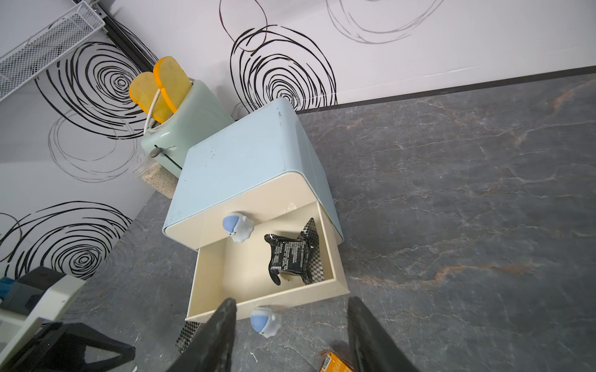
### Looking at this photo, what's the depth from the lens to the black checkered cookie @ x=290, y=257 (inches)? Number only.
9.4

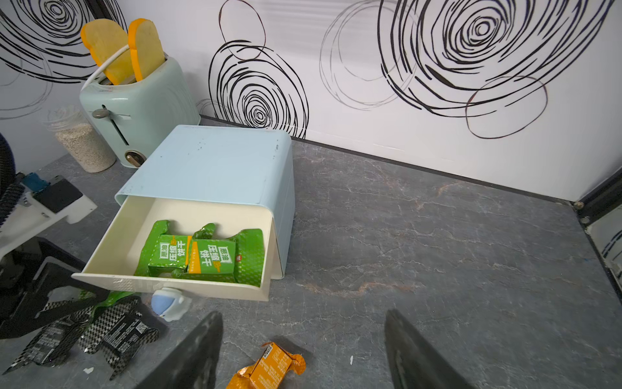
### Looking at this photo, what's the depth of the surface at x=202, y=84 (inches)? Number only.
25.1

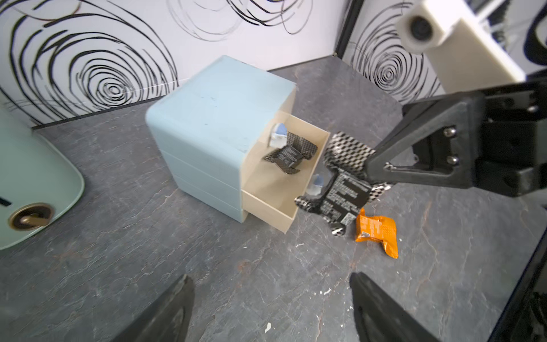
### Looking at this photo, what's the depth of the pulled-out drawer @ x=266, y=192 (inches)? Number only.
11.8

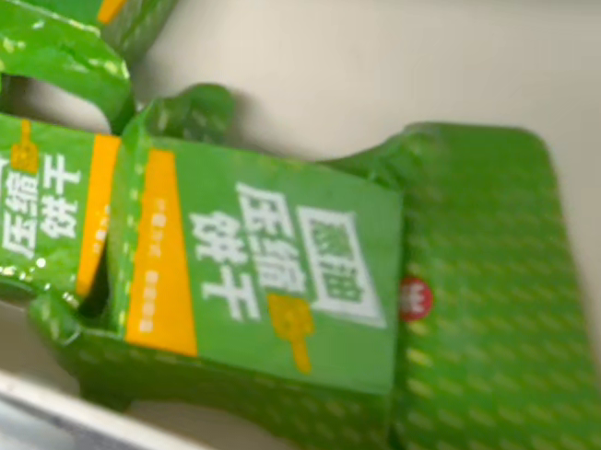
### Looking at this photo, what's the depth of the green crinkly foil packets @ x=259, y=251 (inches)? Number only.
3.8

